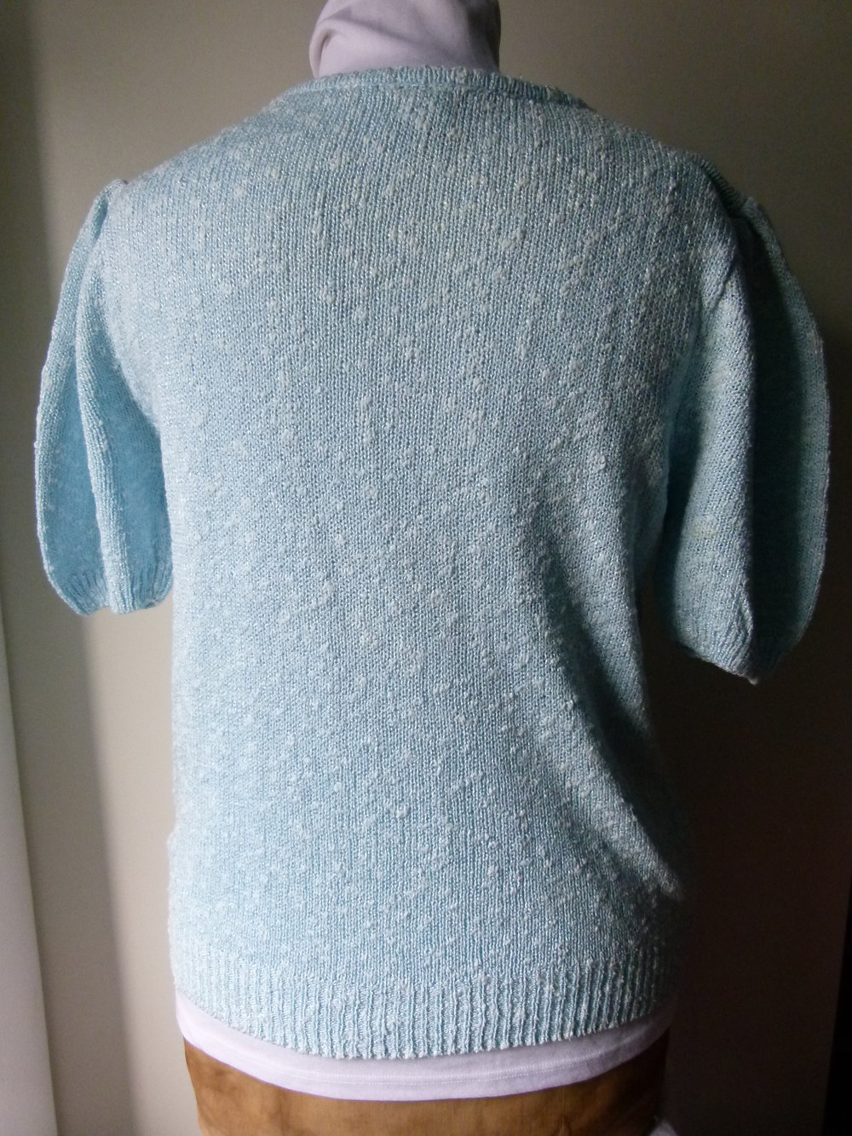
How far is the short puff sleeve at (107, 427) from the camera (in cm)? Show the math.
Edge pixels: (102, 193), (149, 608)
Real size ≈ 29.2 cm
Size in pixels = √((149 - 102)² + (608 - 193)²) = 418 px
Focal length ≈ 820 px
Distance = focal length × real size / size in pixels = 820 × 29.2 / 418 = 57.3 cm
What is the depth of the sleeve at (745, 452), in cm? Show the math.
Edge pixels: (755, 203), (714, 666)
Real size ≈ 30.9 cm
Size in pixels = √((755 - 714)² + (666 - 203)²) = 465 px
Distance = focal length × real size / size in pixels = 820 × 30.9 / 465 = 54.5 cm
